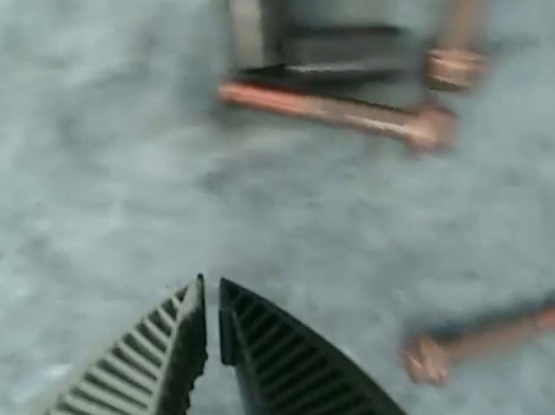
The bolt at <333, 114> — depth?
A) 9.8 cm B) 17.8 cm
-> B) 17.8 cm
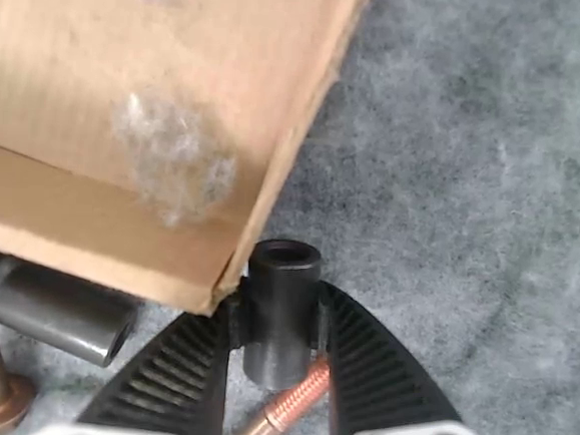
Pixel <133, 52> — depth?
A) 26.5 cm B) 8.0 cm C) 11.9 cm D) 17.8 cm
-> C) 11.9 cm
